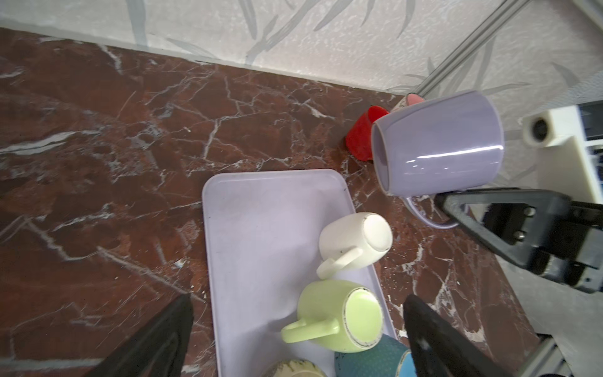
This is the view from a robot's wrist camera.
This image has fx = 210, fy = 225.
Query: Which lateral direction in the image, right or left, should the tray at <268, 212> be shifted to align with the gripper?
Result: right
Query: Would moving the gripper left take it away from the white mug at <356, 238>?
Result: yes
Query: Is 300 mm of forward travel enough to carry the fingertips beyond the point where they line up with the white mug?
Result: yes
